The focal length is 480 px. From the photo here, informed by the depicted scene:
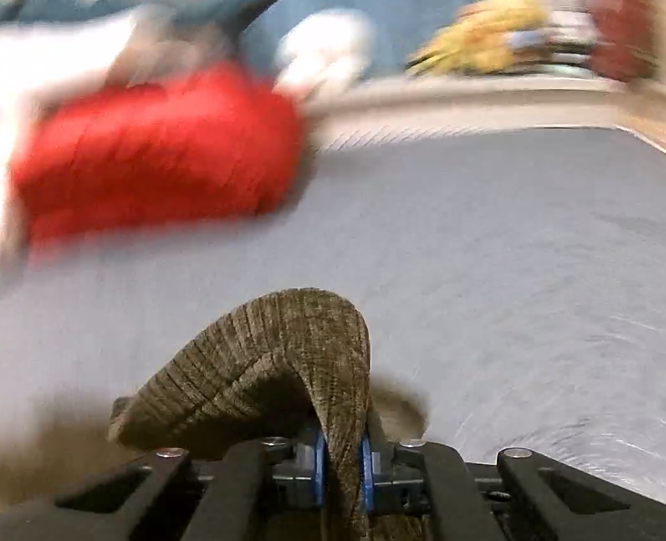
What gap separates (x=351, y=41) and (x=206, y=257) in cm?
83.1

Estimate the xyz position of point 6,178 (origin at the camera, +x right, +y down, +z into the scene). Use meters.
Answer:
(-0.654, -0.198, 0.786)

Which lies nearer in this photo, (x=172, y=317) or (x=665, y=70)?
(x=172, y=317)

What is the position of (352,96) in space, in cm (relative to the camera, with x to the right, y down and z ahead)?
(4.7, -45.4, 118.7)

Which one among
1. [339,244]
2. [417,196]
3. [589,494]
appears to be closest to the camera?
[589,494]

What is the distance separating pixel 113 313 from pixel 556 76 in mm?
1180

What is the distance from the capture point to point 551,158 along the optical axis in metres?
0.92

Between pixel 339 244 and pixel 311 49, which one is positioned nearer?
pixel 339 244

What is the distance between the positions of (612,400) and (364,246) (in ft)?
1.31

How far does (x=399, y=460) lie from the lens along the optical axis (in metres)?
0.10

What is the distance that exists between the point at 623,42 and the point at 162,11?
1.09m

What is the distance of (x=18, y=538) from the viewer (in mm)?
50

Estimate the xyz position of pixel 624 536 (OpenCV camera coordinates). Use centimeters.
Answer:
(4.3, 3.8, 5.2)

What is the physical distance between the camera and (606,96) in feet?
3.49

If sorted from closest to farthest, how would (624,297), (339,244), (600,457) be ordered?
(600,457)
(624,297)
(339,244)

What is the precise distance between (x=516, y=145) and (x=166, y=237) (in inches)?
30.89

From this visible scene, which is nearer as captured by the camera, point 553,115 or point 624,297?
point 624,297

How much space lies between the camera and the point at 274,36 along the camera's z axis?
172.6 cm

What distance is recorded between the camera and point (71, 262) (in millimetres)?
842

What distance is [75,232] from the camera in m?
0.83

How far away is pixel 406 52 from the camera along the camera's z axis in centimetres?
166.4

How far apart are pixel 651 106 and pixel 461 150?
58.6 centimetres

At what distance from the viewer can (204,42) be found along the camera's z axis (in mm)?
820
